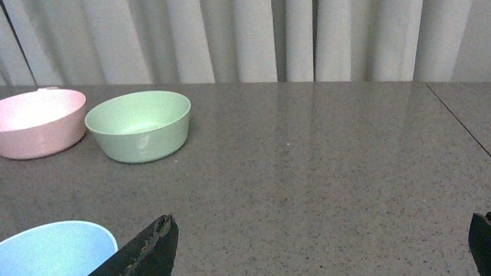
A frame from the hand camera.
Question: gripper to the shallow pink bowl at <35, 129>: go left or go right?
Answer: left

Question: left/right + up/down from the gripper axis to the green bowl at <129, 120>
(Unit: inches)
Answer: left 8.4 in, down 5.8 in

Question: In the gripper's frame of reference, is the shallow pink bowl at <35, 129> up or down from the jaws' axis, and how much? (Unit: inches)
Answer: down 4.7 in

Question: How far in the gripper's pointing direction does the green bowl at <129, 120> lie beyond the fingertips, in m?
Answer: 0.351 m

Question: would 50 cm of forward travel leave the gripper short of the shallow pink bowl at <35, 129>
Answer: no

